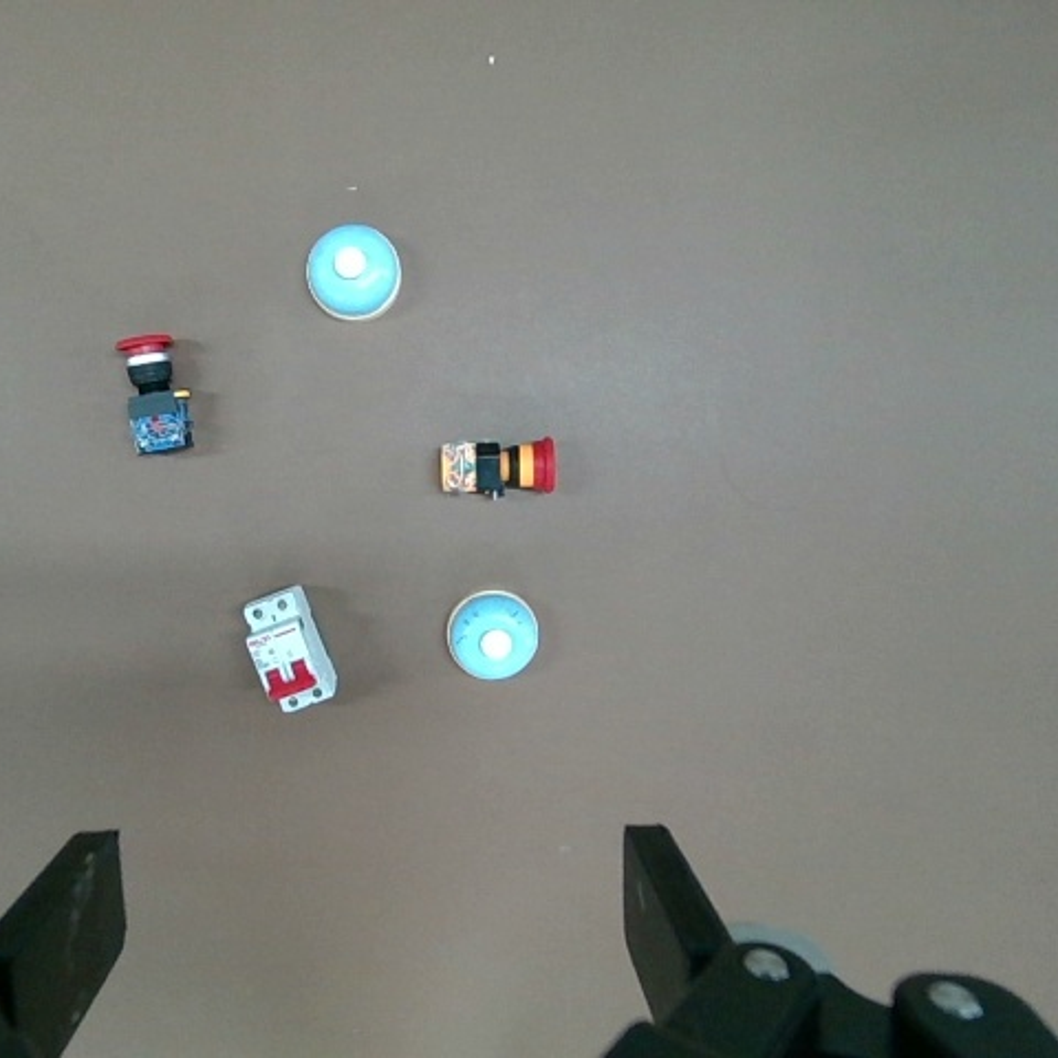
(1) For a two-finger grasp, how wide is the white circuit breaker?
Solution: 4.7 centimeters
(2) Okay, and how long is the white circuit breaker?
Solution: 7.7 centimeters
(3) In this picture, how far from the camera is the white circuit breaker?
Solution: 54.6 centimeters
